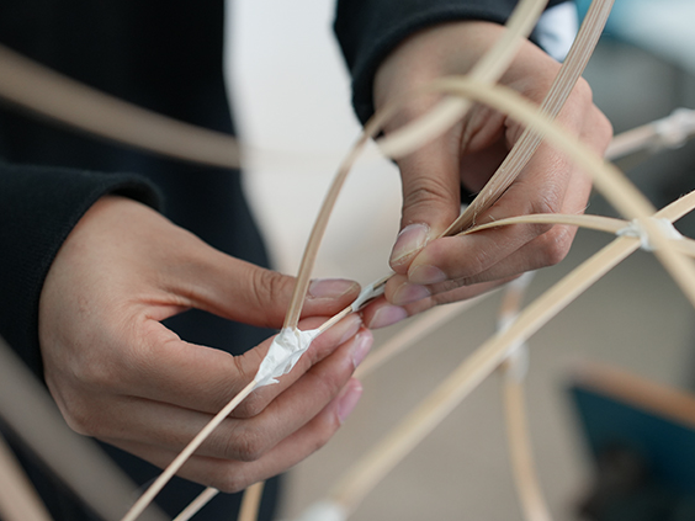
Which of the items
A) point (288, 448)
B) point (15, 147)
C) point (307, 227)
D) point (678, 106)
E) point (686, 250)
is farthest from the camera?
point (678, 106)

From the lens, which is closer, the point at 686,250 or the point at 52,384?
the point at 686,250

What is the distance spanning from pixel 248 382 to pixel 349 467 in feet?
2.88

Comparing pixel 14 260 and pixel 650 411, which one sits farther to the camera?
pixel 650 411

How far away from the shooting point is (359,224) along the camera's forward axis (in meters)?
0.74

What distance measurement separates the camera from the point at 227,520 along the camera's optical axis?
17.6 inches

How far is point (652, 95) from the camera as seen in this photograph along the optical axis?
1162mm

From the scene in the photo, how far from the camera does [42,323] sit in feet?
0.87

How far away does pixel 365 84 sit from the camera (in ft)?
1.04

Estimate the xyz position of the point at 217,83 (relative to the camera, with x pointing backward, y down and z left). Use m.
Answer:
(-0.46, -0.10, 0.08)

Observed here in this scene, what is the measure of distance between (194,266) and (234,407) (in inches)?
2.1

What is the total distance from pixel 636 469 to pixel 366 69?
0.49 metres

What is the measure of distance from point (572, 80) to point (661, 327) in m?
1.03

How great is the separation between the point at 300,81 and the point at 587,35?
67cm

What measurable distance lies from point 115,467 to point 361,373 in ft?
0.44

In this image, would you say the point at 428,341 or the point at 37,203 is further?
the point at 428,341

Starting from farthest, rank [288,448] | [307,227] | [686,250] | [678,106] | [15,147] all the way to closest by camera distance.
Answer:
[678,106], [307,227], [15,147], [288,448], [686,250]

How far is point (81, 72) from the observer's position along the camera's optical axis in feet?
1.41

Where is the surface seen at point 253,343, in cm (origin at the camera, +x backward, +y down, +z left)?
(-40, 4, 5)

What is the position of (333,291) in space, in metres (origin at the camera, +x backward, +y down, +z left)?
(-0.26, 0.01, 0.00)

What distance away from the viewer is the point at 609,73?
1.15 m

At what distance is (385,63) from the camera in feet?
1.00

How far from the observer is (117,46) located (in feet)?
1.43
